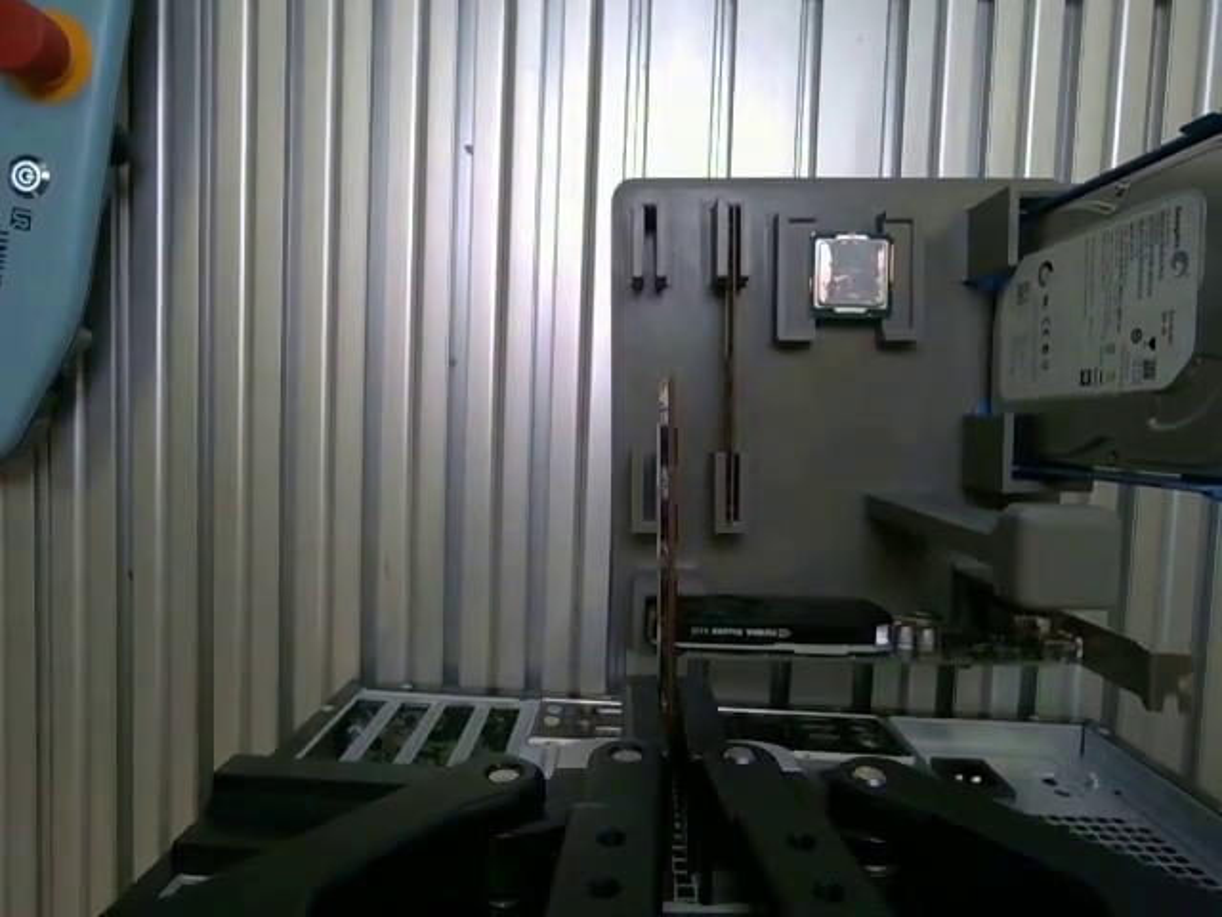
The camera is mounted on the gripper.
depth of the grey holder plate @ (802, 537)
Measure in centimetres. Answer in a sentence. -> The range from the camera to the grey holder plate @ (802, 537) is 34.5 cm.
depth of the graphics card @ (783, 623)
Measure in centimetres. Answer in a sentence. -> The range from the camera to the graphics card @ (783, 623) is 27.7 cm.
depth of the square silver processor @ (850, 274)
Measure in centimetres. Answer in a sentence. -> The range from the camera to the square silver processor @ (850, 274) is 32.6 cm.
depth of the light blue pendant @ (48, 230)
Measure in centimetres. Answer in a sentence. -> The range from the camera to the light blue pendant @ (48, 230) is 30.8 cm.
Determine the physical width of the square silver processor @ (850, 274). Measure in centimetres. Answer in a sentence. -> A grasp on the square silver processor @ (850, 274) requires a jaw opening of about 3.2 cm.
